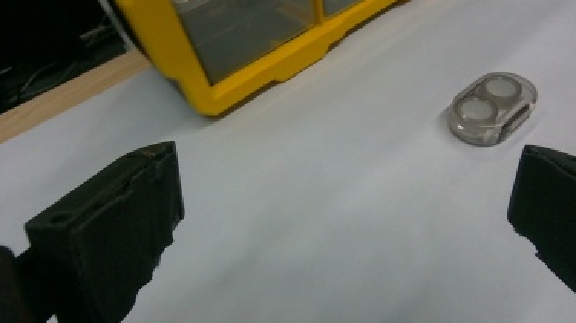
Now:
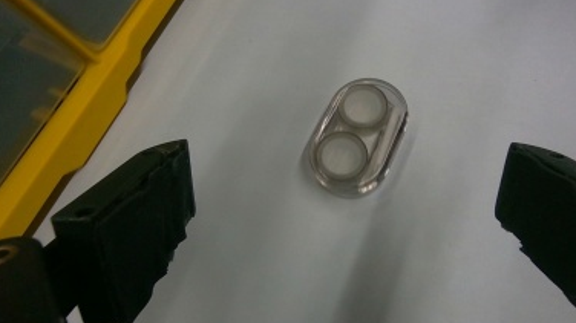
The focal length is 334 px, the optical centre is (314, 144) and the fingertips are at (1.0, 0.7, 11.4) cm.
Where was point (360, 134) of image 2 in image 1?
[494, 101]
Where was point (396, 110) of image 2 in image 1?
[527, 96]
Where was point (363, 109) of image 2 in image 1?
[501, 89]
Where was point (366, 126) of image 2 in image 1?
[500, 98]
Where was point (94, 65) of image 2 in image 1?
[319, 26]
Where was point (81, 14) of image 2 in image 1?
out of view
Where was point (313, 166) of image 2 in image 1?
[453, 111]
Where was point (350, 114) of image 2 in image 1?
[489, 89]
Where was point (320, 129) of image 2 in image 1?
[465, 92]
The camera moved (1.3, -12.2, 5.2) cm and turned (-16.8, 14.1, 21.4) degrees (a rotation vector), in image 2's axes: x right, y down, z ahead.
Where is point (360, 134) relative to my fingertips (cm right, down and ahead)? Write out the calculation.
Same point in image 1: (494, 101)
Lens distortion: small
With the camera's turn undone = (494, 101) rotated by (16.8, -14.1, -21.4) degrees = (367, -46)
Shift in y = -46 − 134 = -180 px
Pixels from centre = -46 − 144 = -190 px
Depth = (focal length × move down − pixels from centre × move ahead) ÷ shift = (334 × (-12.2) − (-190) × 5.2) ÷ (-180) = (-4074.8 − (-988)) ÷ (-180) = -3086.8 ÷ (-180) = 17.1 cm
Right of the camera = (x − centre x) × depth ÷ focal length = (360 − 314) × 17.1 ÷ 334 = 2.4 cm
Down from the camera = (y − centre y) × depth ÷ focal length = (134 − 144) × 17.1 ÷ 334 = -0.5 cm
Offset = (right, down, depth) − fingertips = (2.4, -0.5, 17.1) − (1.0, 0.7, 11.4) = (1.4, -1.2, 5.7) cm
Between the fingers? no
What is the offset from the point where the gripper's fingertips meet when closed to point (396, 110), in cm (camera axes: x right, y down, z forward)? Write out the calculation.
Same point in image 1: (527, 96)
Lens distortion: small
With the camera's turn undone = (527, 96) rotated by (16.8, -14.1, -21.4) degrees = (395, -61)
Shift in y = -61 − 110 = -171 px
Pixels from centre = -61 − 144 = -205 px
Depth = (focal length × move down − pixels from centre × move ahead) ÷ shift = (334 × (-12.2) − (-205) × 5.2) ÷ (-171) = (-4074.8 − (-1066)) ÷ (-171) = -3008.8 ÷ (-171) = 17.6 cm
Right of the camera = (x − centre x) × depth ÷ focal length = (396 − 314) × 17.6 ÷ 334 = 4.3 cm
Down from the camera = (y − centre y) × depth ÷ focal length = (110 − 144) × 17.6 ÷ 334 = -1.8 cm
Offset = (right, down, depth) − fingertips = (4.3, -1.8, 17.6) − (1.0, 0.7, 11.4) = (3.3, -2.5, 6.2) cm
Between the fingers? no
